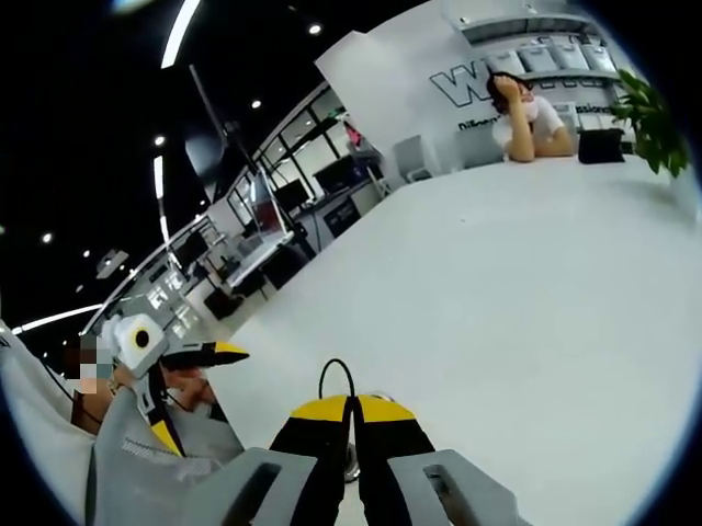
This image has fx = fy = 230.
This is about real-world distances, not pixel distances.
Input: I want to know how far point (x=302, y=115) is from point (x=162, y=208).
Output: 126.5 inches
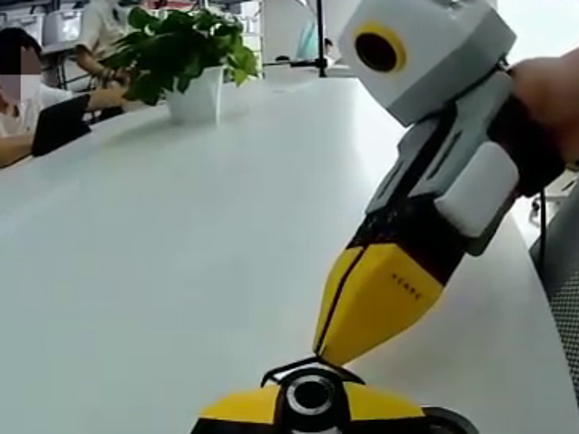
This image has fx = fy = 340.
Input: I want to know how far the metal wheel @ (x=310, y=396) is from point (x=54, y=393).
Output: 5.7 inches
